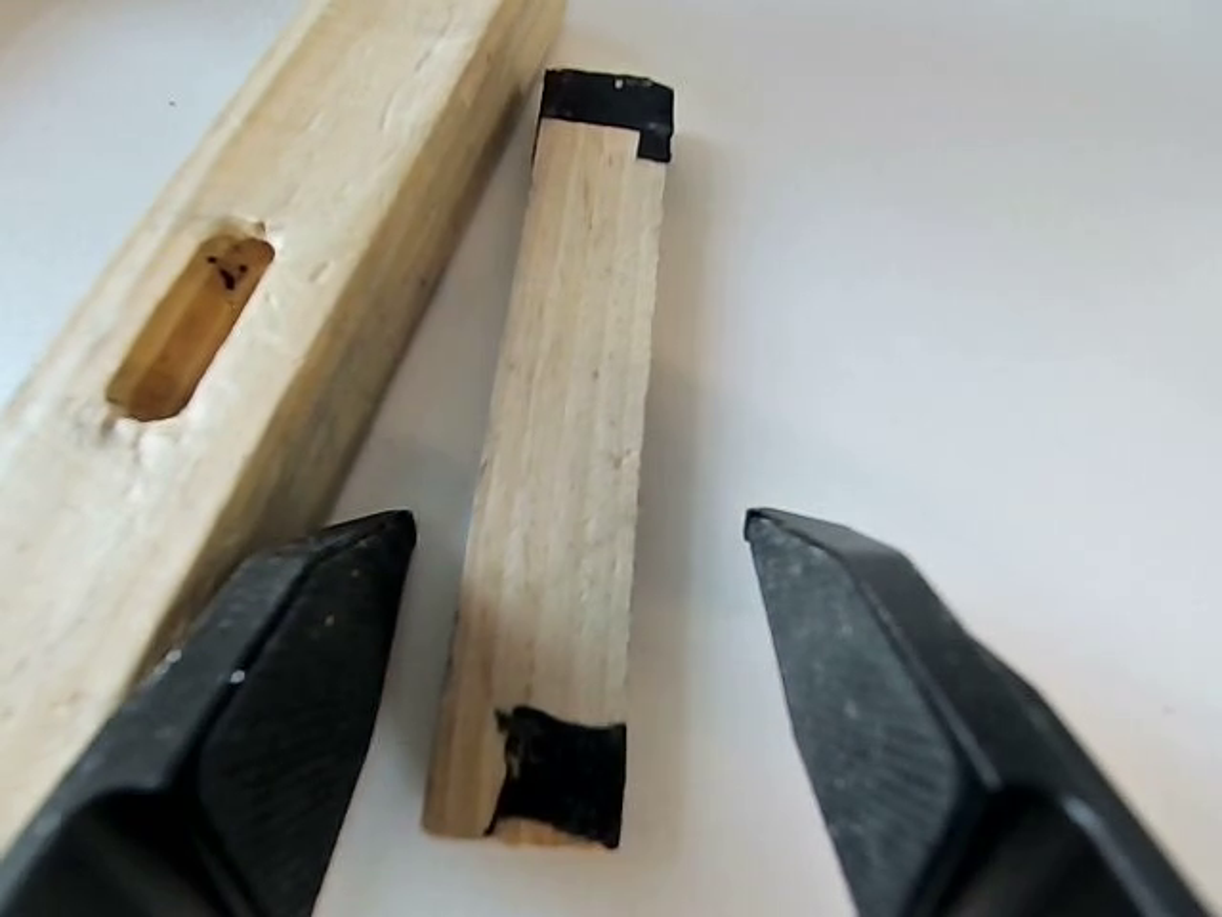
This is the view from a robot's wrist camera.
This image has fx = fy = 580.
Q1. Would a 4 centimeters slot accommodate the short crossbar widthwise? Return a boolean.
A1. True

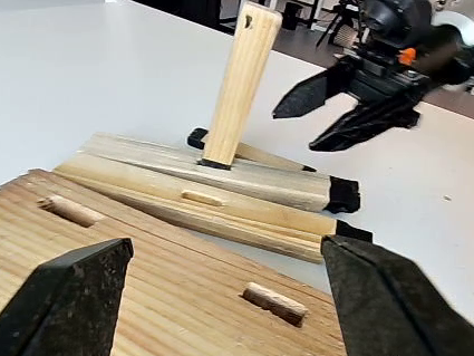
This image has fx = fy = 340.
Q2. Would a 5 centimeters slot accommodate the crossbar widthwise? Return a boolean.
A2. True

